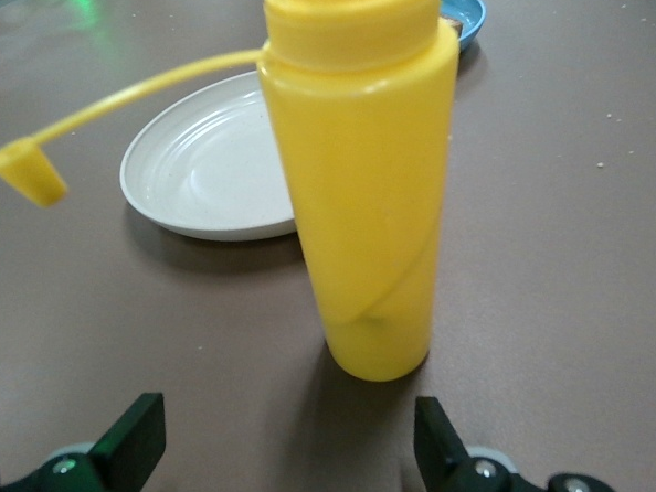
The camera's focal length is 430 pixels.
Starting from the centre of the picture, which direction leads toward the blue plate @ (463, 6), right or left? right
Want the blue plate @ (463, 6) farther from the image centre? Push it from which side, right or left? left
